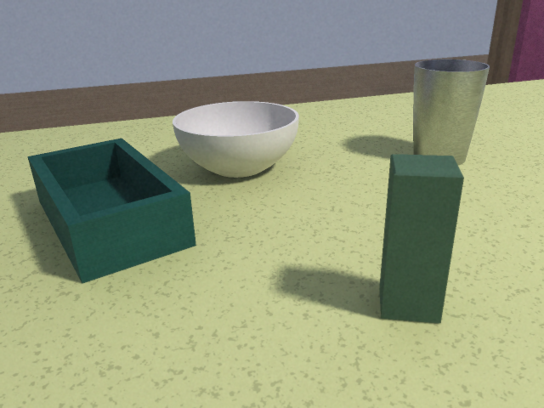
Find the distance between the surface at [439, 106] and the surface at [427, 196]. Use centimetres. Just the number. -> 20.8
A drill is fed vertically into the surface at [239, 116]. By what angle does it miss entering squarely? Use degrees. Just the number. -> 76
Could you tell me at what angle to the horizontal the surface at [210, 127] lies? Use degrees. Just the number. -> 64
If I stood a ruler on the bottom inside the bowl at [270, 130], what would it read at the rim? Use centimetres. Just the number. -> 4.1
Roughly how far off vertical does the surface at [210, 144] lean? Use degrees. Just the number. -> 7
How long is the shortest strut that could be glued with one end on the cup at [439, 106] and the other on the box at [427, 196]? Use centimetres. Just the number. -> 17.9
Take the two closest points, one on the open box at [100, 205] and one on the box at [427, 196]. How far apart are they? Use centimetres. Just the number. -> 11.6
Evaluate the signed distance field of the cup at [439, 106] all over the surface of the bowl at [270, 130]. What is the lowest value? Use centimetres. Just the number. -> 9.9
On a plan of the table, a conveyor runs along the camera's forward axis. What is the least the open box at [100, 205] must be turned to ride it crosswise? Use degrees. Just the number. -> 57
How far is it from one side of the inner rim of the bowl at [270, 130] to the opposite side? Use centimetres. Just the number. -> 10.0
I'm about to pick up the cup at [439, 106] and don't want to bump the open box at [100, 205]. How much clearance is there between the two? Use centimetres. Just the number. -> 21.6
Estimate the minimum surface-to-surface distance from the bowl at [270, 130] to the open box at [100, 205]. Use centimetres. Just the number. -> 3.6
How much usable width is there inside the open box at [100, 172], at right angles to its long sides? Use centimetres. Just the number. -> 5.4
